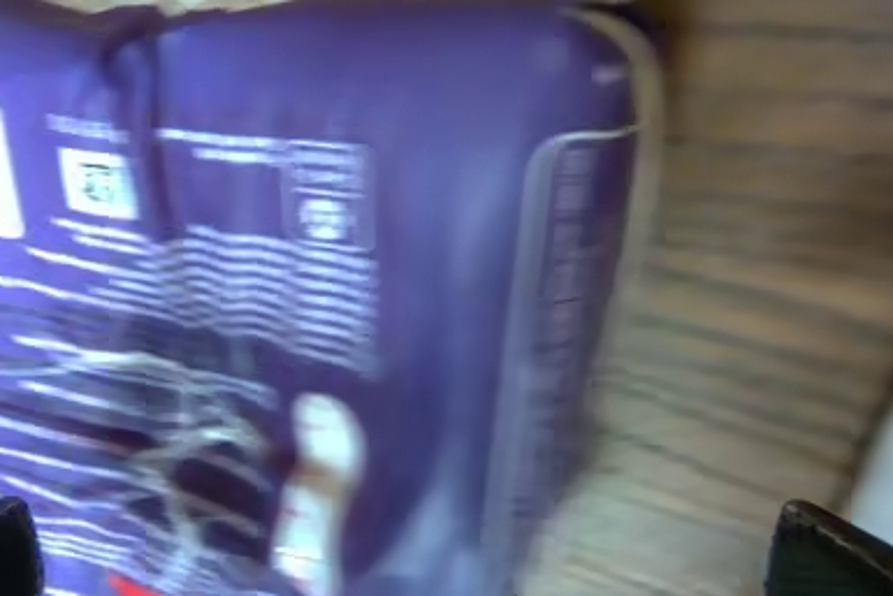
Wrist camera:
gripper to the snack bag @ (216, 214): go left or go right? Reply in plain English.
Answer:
Aligning the TCP with the snack bag @ (216, 214) requires a shift to the left.
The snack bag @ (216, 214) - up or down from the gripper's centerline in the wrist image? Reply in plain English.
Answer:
To point straight at the snack bag @ (216, 214), the robot's hand shifts in its camera picture up.
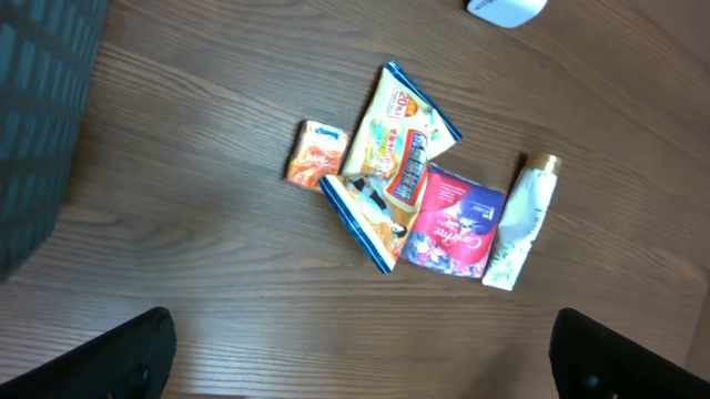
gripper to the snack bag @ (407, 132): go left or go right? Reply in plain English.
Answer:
Aligning the TCP with the snack bag @ (407, 132) requires a shift to the right.
